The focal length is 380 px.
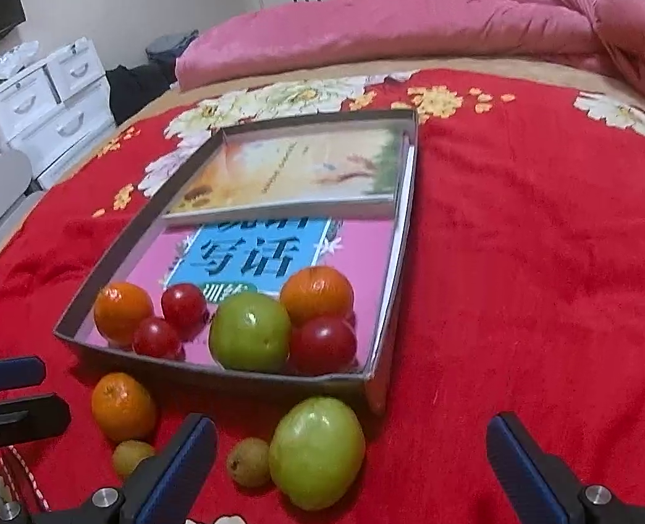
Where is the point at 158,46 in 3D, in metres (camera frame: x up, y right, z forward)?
(1.349, -1.019, 1.907)

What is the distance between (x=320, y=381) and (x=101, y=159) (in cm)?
59.8

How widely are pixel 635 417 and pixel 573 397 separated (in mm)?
35

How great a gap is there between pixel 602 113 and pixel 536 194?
202 millimetres

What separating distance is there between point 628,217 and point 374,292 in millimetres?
193

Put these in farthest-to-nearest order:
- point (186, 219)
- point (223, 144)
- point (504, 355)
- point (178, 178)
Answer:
point (223, 144) → point (178, 178) → point (186, 219) → point (504, 355)

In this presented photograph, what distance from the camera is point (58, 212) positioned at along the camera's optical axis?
43.0 cm

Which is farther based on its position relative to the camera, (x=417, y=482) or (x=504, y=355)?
(x=504, y=355)

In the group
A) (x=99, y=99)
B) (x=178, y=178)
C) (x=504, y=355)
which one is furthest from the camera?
(x=99, y=99)

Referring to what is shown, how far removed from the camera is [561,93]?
1.199 ft

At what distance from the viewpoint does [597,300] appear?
17.6 centimetres

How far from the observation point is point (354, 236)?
25.9cm

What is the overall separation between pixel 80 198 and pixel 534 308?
1.736 ft

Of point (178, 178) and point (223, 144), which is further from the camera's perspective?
point (223, 144)

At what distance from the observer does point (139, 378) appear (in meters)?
0.209

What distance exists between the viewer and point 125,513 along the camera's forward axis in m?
0.059

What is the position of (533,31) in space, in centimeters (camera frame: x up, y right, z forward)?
(44.4, 36.8, 52.4)

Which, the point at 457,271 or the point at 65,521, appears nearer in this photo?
the point at 65,521

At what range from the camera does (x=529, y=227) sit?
22.6cm

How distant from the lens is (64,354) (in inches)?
9.38

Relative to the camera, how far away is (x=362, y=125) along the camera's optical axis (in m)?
0.371

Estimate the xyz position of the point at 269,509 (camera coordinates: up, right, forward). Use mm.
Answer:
(-108, -26, 141)

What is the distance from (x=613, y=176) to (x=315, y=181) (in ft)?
0.818
